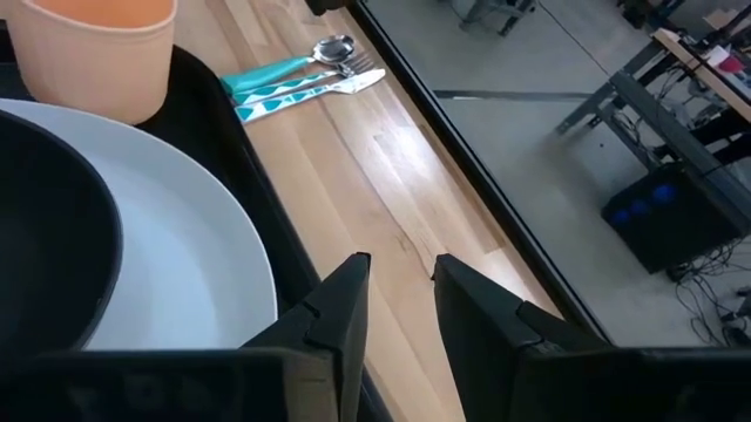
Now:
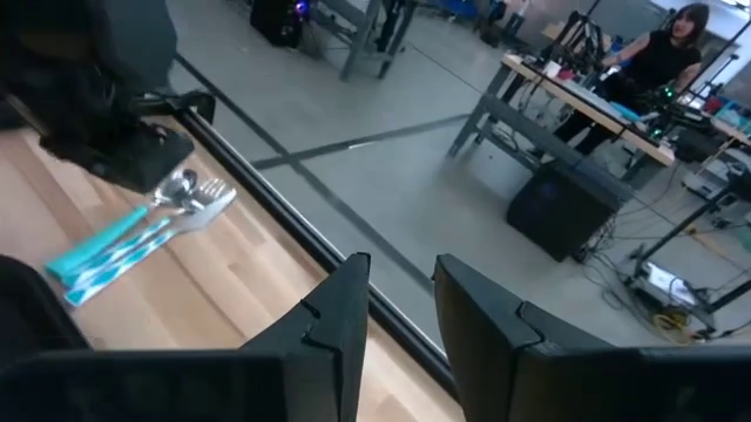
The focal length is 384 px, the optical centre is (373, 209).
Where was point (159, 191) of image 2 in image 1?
[318, 47]
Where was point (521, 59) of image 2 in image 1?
[679, 37]
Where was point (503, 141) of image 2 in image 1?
[625, 129]
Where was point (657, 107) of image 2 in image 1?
out of view
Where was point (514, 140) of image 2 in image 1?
[637, 131]
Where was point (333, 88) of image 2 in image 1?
[451, 34]
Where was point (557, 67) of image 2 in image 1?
[724, 54]
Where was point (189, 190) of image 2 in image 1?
[348, 54]
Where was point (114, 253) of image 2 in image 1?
[277, 88]
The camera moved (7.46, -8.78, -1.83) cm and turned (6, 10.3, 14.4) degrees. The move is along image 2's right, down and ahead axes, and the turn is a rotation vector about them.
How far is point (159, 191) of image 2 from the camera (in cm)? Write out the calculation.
In image 1: (318, 47)
Lens distortion: small
With the camera's turn undone = (318, 47) rotated by (-6, -10.3, -14.4) degrees = (214, 113)
Shift in y = 113 - 191 = -78 px
Pixels from centre = 113 - 209 = -96 px
Depth = (focal length * move down - pixels from centre * move ahead) / shift = (384 * (-8.78) - (-96) * (-1.83)) / (-78) = (-3371.52 - 175.68) / (-78) = -3547.2 / (-78) = 45.5 cm
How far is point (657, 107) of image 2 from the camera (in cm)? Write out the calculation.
In image 1: out of view, so can't triangulate
Estimated depth: about 263.2 cm
